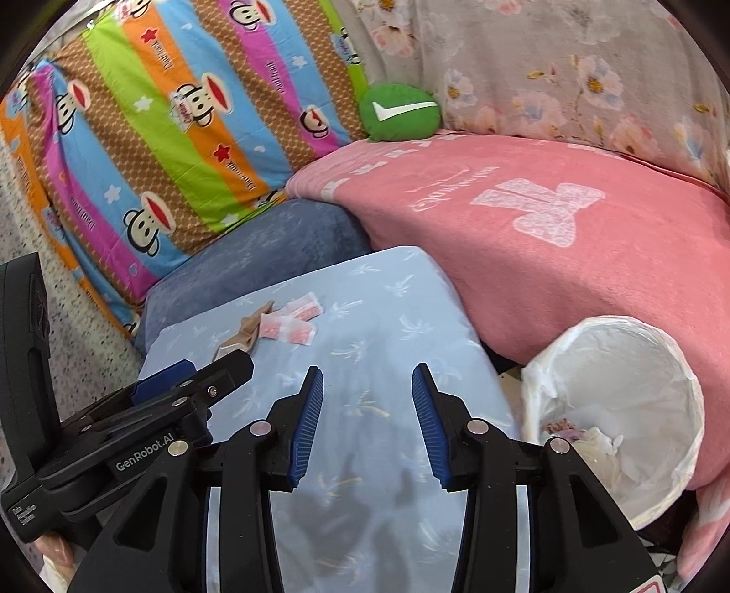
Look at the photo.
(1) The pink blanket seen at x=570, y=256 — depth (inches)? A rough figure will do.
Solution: roughly 12 inches
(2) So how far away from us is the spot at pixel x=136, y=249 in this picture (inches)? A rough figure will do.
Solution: roughly 28 inches
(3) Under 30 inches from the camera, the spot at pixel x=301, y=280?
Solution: yes
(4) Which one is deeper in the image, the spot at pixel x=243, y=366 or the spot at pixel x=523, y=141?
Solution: the spot at pixel x=523, y=141
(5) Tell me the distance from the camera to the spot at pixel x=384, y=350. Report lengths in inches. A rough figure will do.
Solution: roughly 14 inches
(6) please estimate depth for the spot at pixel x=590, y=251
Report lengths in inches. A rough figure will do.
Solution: roughly 12 inches
